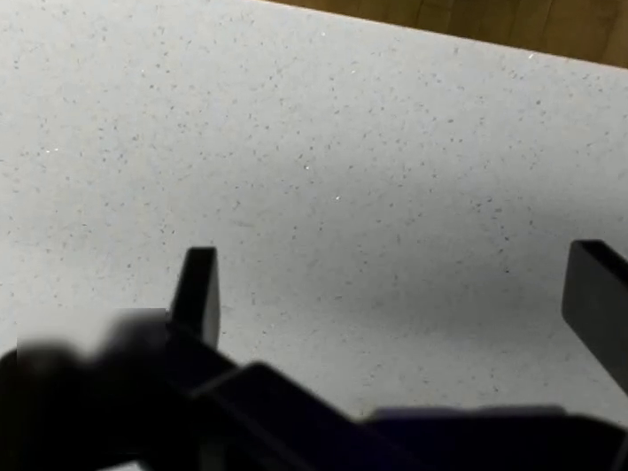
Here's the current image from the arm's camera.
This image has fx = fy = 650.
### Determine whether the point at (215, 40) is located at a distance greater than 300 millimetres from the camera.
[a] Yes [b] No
a

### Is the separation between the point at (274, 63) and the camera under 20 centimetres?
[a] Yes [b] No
b

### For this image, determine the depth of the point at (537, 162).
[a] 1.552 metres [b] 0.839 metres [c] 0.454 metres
c

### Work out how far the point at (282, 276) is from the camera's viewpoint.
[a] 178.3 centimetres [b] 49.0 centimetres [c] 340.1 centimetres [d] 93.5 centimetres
b

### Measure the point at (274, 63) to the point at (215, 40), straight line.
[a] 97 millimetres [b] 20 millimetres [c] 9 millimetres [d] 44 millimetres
d

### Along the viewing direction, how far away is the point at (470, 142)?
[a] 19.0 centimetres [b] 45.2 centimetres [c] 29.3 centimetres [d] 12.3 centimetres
b

